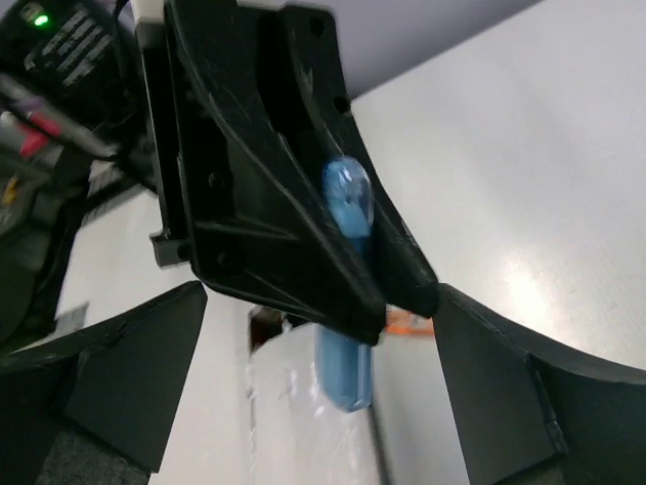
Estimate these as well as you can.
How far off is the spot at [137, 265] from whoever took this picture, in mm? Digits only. 732
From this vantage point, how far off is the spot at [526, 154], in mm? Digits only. 461
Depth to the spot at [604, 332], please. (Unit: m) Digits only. 0.347
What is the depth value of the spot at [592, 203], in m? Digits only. 0.401
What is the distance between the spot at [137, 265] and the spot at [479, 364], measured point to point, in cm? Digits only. 73.4
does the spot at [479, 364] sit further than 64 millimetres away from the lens Yes.
